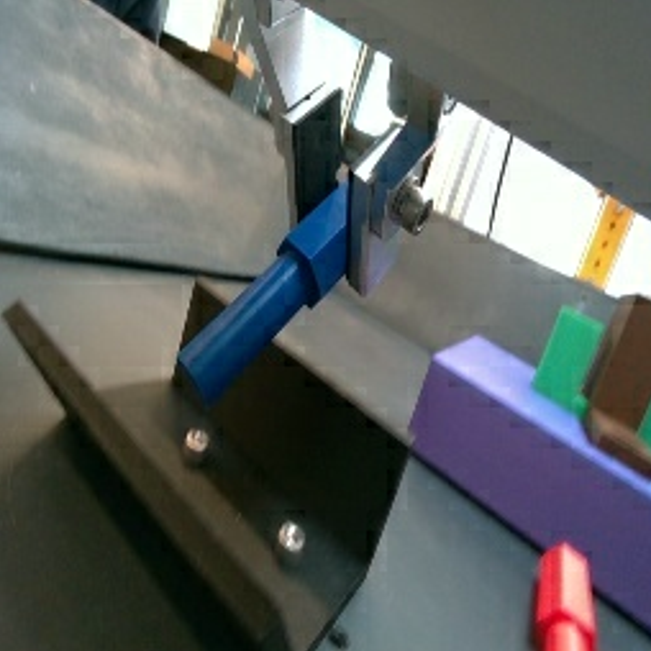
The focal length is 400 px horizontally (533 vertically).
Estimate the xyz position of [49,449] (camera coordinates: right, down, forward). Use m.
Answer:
(-0.101, 0.034, 0.143)

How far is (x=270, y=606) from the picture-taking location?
3.16 inches

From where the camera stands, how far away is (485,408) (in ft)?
0.819

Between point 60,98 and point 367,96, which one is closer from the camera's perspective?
point 60,98

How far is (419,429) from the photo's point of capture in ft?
0.883

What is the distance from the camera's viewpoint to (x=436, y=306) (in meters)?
0.564

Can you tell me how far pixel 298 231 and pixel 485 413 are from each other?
0.174 meters

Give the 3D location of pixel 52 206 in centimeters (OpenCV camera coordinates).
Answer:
(-19.8, -6.5, 28.4)

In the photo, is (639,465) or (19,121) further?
(19,121)

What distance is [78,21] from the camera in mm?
356

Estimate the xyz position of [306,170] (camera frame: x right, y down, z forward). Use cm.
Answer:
(-0.7, -4.0, 13.7)

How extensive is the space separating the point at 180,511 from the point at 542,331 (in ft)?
1.713

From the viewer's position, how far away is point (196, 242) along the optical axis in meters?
0.401

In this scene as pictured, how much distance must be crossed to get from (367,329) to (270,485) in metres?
0.381

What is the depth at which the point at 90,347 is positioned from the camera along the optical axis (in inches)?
8.31

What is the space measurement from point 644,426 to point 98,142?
462 millimetres

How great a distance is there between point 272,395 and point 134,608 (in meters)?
0.080

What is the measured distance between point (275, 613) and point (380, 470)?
0.250ft

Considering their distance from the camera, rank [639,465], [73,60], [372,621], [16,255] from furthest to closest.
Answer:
[73,60]
[16,255]
[639,465]
[372,621]

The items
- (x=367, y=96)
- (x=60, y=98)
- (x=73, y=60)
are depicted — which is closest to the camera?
(x=60, y=98)

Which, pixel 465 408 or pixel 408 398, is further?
pixel 408 398

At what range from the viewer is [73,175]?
0.305 metres

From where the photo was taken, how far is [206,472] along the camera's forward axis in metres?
0.157
